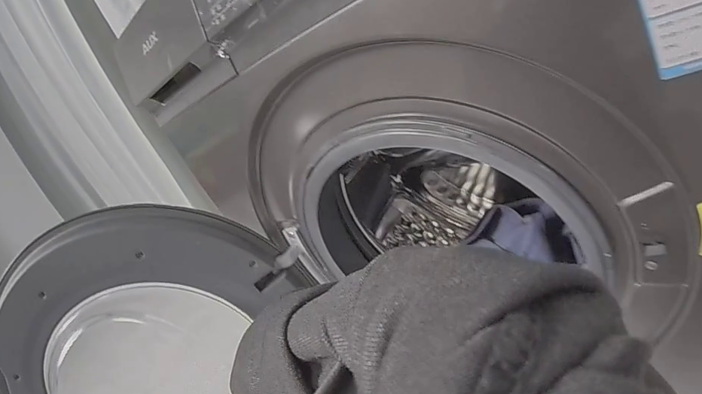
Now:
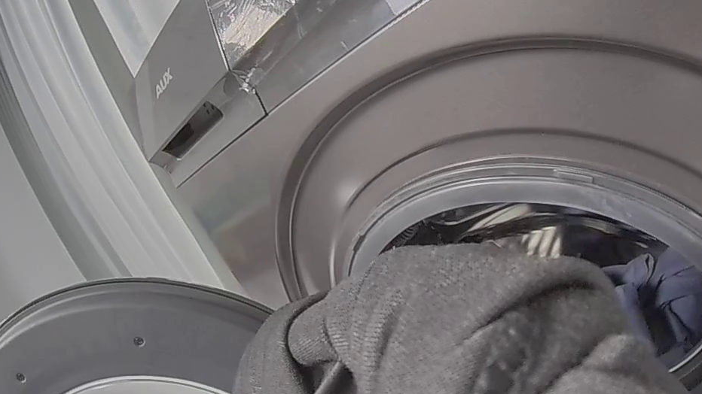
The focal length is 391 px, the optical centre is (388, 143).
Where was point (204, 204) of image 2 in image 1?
[180, 135]
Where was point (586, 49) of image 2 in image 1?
[466, 47]
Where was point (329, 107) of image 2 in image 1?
[286, 72]
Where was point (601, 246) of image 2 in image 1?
hidden
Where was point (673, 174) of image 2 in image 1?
[532, 137]
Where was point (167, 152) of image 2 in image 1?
[153, 99]
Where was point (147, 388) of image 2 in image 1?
[147, 293]
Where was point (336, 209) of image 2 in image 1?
[293, 144]
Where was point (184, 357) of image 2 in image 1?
[176, 266]
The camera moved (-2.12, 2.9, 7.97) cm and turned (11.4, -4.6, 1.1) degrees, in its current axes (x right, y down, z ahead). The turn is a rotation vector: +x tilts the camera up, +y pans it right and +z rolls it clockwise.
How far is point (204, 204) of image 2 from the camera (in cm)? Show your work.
Same point in image 1: (180, 135)
Lens distortion: too large to triangulate
Estimated depth ≈ 36.9 cm
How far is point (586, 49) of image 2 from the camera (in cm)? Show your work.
Same point in image 1: (466, 47)
Lens distortion: too large to triangulate
Estimated depth ≈ 16.2 cm
